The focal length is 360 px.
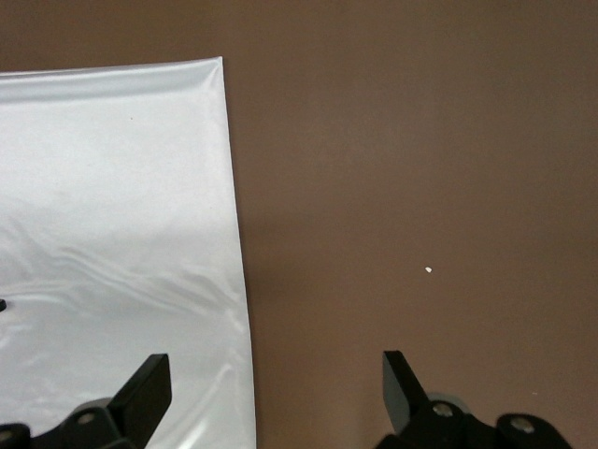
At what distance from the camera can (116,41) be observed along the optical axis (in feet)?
1.775

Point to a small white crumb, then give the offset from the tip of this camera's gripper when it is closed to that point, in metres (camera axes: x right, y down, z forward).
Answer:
(428, 269), offset (0.219, 0.012, 0.426)

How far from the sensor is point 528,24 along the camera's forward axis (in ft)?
1.773

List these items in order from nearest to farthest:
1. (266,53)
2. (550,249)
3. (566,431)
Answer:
(266,53), (550,249), (566,431)

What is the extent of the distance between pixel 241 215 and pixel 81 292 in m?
0.295

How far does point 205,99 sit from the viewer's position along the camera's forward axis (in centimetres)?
55.2

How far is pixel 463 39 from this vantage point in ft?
1.781

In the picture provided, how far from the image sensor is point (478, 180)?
0.571 m

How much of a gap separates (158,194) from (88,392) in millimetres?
366

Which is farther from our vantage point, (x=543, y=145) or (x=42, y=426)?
(x=42, y=426)

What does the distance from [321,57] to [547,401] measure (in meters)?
0.690

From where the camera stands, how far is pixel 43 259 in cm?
58.4

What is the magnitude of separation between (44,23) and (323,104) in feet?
1.427

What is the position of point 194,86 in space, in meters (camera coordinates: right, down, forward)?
(-0.162, -0.213, 0.549)

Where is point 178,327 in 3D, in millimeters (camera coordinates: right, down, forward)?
(-204, 170, 601)

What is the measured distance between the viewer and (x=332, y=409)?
622 mm

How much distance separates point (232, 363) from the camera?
608mm

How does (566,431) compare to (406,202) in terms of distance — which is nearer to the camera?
(406,202)
